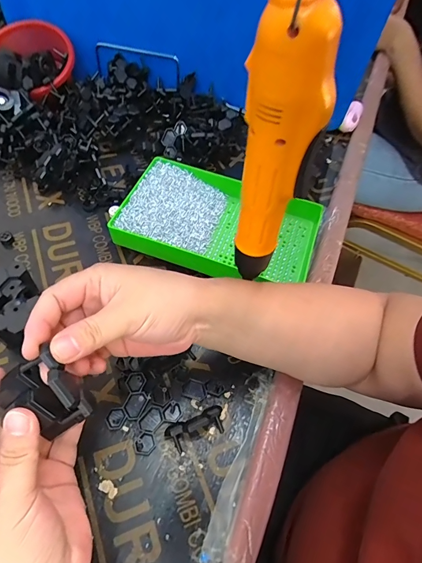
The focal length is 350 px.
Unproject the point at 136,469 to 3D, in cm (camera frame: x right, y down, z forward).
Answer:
(-6.9, 17.4, 31.0)

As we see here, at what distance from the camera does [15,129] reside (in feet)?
1.649

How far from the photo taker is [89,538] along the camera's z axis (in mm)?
219

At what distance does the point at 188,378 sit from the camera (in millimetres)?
362

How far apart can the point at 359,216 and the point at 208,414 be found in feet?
2.831

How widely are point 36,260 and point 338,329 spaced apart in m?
0.360

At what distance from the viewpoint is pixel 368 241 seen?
3.515ft

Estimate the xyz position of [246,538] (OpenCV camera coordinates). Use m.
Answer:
(0.029, 0.216, 0.284)

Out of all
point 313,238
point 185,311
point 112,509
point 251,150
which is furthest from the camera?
point 313,238

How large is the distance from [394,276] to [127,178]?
3.370ft

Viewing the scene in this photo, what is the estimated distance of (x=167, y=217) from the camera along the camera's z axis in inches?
17.65

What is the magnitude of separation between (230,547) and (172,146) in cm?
51.9

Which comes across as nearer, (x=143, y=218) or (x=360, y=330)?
(x=360, y=330)

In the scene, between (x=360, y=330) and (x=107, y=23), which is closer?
(x=360, y=330)

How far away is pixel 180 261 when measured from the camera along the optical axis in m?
0.422

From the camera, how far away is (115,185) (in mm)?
512

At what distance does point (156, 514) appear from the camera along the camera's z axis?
29.1cm

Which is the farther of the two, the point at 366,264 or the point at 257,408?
the point at 366,264

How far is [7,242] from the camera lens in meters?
0.441

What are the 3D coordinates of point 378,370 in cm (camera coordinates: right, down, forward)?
(16.7, 9.0, 35.4)

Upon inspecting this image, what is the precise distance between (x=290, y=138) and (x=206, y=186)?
1.006ft

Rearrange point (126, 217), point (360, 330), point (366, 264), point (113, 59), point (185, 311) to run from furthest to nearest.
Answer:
point (366, 264), point (113, 59), point (126, 217), point (360, 330), point (185, 311)

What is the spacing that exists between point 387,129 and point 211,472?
93.3 centimetres
